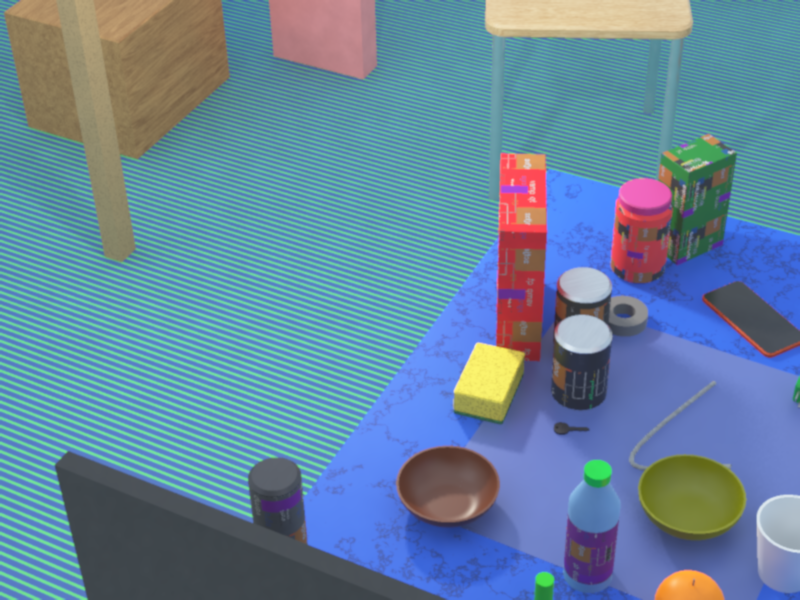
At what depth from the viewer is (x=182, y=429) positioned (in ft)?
9.37

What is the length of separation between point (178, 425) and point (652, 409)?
120.3cm

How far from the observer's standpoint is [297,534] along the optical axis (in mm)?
1481

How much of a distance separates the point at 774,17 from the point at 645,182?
7.031 ft

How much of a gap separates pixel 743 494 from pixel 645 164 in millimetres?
1838

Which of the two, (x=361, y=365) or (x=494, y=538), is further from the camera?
(x=361, y=365)

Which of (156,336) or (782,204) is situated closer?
(156,336)

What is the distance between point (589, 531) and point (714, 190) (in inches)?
26.67

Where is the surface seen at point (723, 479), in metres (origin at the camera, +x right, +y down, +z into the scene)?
(0.398, 0.221, 1.807)

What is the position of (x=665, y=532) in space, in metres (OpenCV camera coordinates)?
(0.317, 0.277, 1.754)

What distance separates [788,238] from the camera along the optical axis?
87.24 inches

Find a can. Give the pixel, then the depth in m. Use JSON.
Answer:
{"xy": [581, 362], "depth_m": 1.880}

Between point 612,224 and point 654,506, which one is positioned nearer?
point 654,506

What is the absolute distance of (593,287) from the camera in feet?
6.44

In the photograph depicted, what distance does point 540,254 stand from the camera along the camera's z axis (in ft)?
6.22

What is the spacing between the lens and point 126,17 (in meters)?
3.44

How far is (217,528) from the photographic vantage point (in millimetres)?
1256

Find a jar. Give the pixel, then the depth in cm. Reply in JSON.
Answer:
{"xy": [641, 231], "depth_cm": 207.3}

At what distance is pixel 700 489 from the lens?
5.969ft
